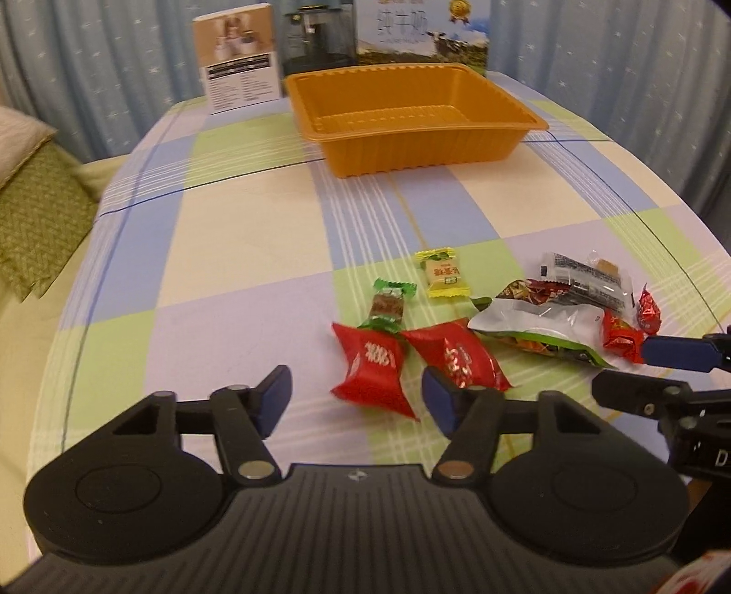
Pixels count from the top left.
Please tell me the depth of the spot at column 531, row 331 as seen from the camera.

7.4 in.

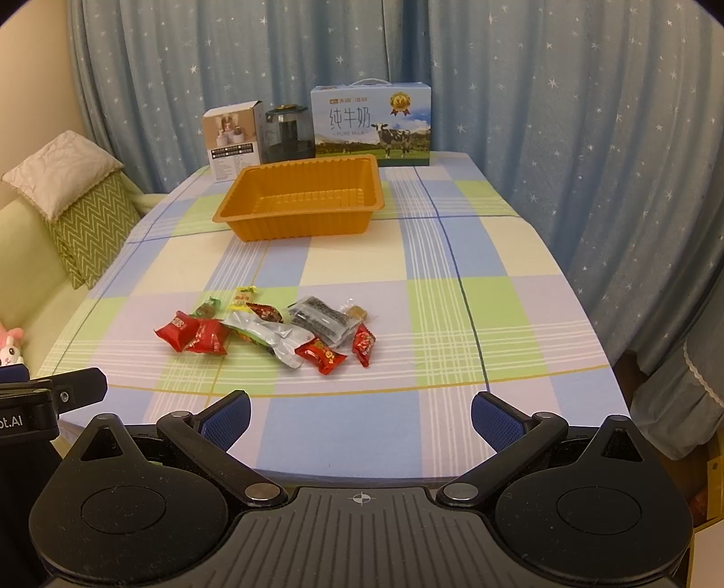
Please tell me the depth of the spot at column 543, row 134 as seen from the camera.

30.2 in.

